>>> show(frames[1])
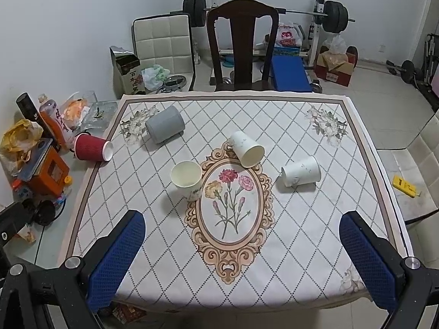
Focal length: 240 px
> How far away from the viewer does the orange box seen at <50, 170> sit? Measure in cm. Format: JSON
{"result_cm": 52.2}
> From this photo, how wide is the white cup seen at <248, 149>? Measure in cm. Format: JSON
{"result_cm": 6.4}
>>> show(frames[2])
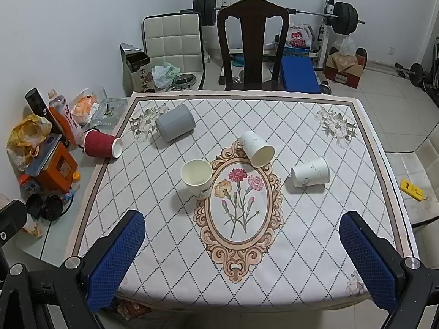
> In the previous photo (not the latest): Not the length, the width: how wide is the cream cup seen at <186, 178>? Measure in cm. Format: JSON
{"result_cm": 7.0}
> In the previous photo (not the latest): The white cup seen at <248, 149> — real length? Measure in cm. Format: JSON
{"result_cm": 11.0}
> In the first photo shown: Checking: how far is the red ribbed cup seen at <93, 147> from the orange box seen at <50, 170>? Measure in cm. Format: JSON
{"result_cm": 16.3}
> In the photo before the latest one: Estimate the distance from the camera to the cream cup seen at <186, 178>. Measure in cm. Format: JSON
{"result_cm": 53.0}
